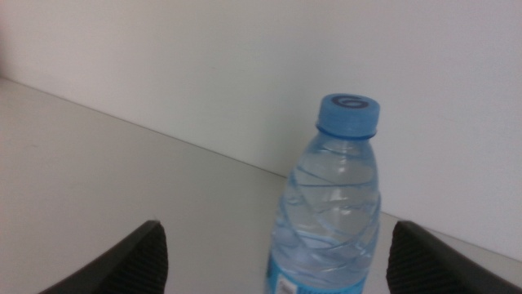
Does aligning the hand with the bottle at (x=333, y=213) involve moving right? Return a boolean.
True
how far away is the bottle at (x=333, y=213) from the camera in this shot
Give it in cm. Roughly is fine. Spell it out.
Twenty centimetres
